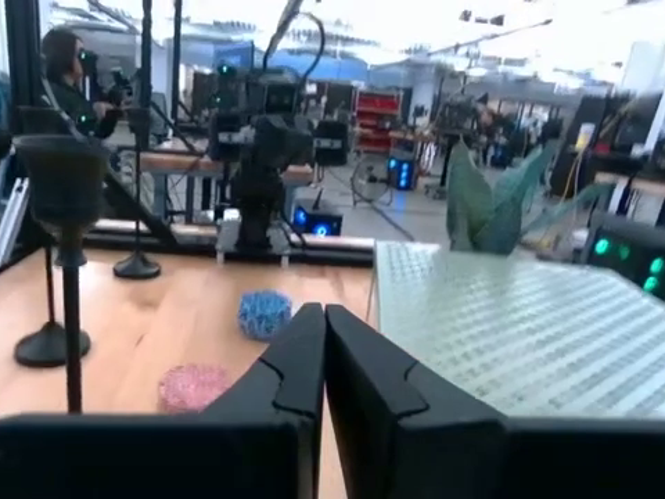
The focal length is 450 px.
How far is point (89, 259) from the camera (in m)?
0.70
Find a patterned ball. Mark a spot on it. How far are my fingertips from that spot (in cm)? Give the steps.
Where the fingertips would meet: at (328, 323), depth ≈ 10.9 cm
Patterned ball: at (266, 307), depth ≈ 50.4 cm
Ahead = object depth − fingertip depth = 50.4 − 10.9 = 39.5 cm
Right of the fingertips ≈ -3.1 cm
Down from the fingertips ≈ 4.9 cm
Distance = √(ahead² + right² + down²) = √(39.5² + (-3.1)² + 4.9²) = 39.9 cm
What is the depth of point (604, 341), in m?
0.27
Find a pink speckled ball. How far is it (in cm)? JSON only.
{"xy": [193, 386], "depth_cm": 34.8}
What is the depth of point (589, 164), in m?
3.67
